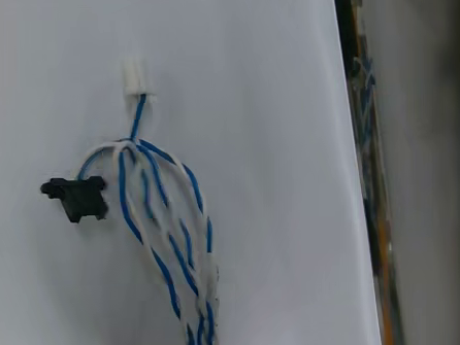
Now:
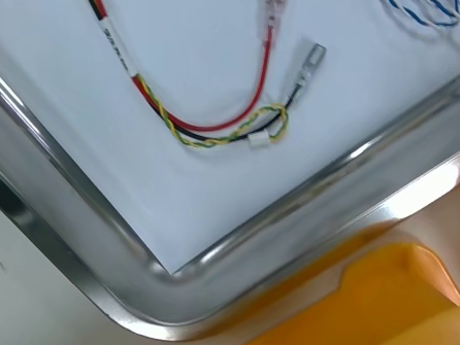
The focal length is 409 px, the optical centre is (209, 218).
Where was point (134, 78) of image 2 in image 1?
out of view
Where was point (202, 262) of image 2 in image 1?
out of view
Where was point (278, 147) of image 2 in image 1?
out of view
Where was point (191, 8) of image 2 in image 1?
out of view
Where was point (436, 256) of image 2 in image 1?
out of view
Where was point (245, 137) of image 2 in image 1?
out of view
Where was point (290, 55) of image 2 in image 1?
out of view
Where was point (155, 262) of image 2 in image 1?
out of view
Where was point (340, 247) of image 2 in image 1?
out of view
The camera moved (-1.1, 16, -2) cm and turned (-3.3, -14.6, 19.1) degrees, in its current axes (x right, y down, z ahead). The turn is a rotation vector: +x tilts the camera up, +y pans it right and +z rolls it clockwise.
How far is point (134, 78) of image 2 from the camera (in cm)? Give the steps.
Match in image 1: out of view, so can't triangulate
Depth ≈ 16.6 cm
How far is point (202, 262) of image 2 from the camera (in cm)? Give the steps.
Match in image 1: out of view, so can't triangulate
Depth ≈ 19.1 cm
